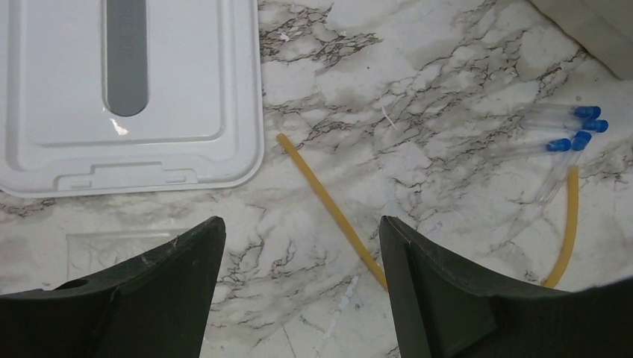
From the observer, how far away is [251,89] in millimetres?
274

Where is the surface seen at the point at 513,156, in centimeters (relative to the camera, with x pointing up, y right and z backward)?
(2.6, 18.5, -30.7)

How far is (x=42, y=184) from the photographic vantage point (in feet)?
0.816

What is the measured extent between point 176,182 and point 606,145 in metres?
0.408

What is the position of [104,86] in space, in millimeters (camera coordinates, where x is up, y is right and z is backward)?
(79, -176, -262)

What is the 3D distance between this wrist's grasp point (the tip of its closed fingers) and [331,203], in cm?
13.6

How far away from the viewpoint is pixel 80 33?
0.263m

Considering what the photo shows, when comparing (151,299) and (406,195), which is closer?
(151,299)

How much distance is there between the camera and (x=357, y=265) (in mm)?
283

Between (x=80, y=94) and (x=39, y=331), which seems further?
(x=80, y=94)

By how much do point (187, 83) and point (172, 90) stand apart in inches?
0.54

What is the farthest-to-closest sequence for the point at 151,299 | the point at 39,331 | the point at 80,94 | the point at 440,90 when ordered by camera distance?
the point at 440,90, the point at 80,94, the point at 151,299, the point at 39,331

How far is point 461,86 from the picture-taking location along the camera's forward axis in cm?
30.9

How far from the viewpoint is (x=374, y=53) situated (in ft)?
0.995

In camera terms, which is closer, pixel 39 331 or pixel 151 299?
pixel 39 331

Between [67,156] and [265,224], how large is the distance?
0.166m

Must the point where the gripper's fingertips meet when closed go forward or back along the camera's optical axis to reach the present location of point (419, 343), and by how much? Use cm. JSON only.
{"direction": "back", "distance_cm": 5.2}

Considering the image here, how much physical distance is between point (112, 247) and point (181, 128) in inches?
4.47

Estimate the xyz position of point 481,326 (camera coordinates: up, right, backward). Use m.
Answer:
(-0.028, 0.031, -0.062)

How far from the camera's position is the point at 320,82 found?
29.5cm

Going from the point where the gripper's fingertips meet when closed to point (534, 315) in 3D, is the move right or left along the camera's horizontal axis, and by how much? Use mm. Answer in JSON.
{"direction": "right", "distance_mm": 40}

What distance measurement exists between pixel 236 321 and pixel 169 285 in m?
0.200

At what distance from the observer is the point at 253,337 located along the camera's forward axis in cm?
26.8

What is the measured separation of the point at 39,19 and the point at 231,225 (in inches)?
9.02

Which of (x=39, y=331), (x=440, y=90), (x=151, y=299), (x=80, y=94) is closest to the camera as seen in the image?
(x=39, y=331)

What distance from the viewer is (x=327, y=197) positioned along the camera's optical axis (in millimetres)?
284

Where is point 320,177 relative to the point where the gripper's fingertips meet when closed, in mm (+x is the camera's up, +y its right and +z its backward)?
(23, 8, -137)
